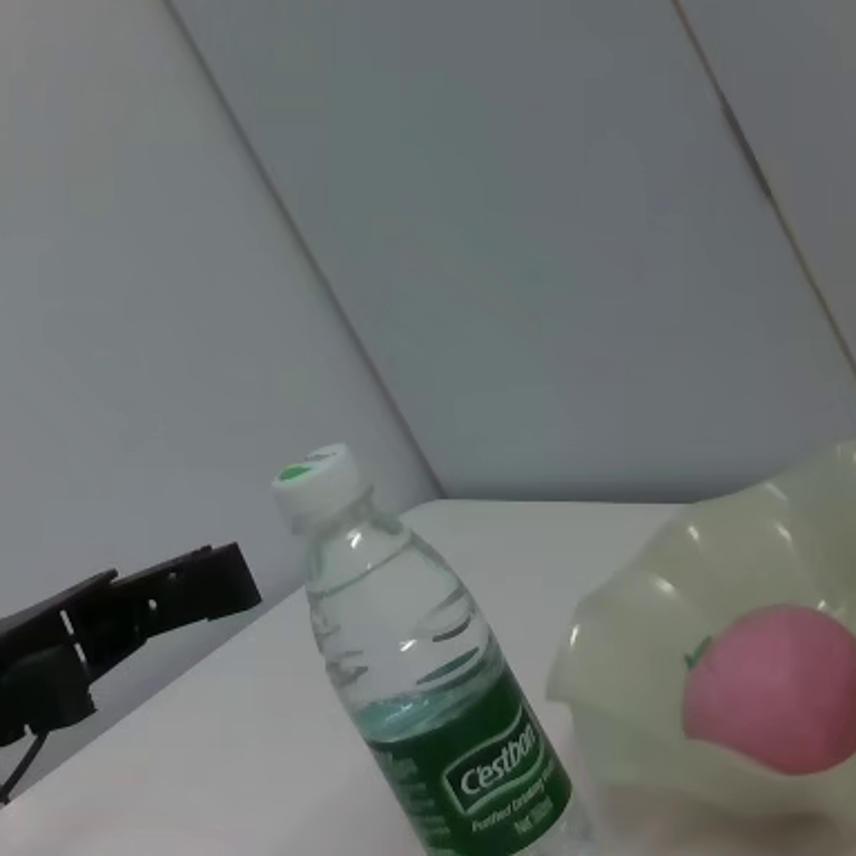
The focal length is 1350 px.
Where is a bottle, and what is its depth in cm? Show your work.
Position in the image: (424, 696)
Edge pixels: (343, 702), (489, 626)
Apparent span = √((489 - 343)² + (702 - 626)²) = 165 px
True span ≈ 5.8 cm
Depth = focal length × true span / apparent span = 1350 × 5.8 / 165 = 47.5 cm
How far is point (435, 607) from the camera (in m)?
0.472
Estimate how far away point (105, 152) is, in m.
0.923
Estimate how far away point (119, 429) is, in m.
0.916
